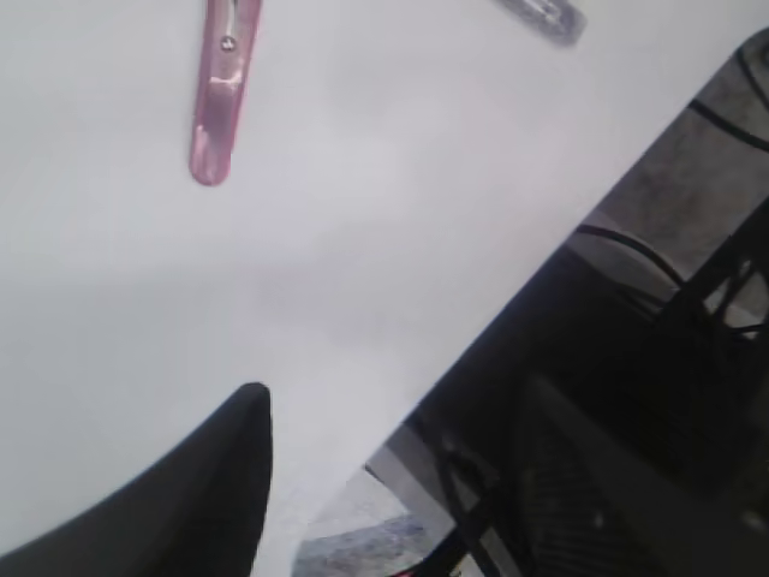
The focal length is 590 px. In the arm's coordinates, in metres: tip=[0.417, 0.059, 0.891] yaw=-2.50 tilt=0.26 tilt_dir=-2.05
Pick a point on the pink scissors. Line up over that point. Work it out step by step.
Pink scissors: pixel (231, 18)
Where the gripper would land: (316, 263)
Offset right in the image ≈ -0.029 m
Offset up in the image ≈ 0.094 m
Image right, in the arm's axes = (cos(yaw), sin(yaw)) = (cos(-2.50), sin(-2.50)) = (-0.801, -0.598)
Image up, in the arm's axes = (-sin(yaw), cos(yaw)) = (0.598, -0.801)
Move = offset right * image right + offset up * image up = -0.029 * (-0.801, -0.598) + 0.094 * (0.598, -0.801) = (0.079, -0.058) m
New position = tip + move = (0.417, 0.059) + (0.079, -0.058) = (0.496, 0.001) m
Length of the move = sqrt(0.079^2 + (-0.058)^2) = 0.098 m
Lined up already (within 0.02 m)? 0.098 >= 0.02, so no
